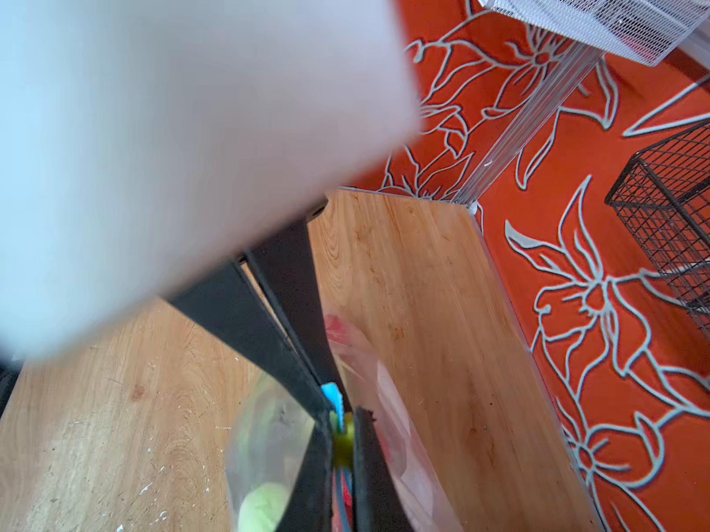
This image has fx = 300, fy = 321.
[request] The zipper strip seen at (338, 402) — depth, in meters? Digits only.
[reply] 0.104
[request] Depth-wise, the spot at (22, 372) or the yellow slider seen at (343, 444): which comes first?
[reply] yellow slider seen at (343, 444)
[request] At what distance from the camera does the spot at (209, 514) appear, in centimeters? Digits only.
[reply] 31.0
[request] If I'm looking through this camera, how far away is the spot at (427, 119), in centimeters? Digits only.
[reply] 57.3
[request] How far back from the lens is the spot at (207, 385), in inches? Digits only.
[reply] 14.4
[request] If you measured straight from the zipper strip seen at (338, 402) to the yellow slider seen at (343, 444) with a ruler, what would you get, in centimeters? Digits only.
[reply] 1.4
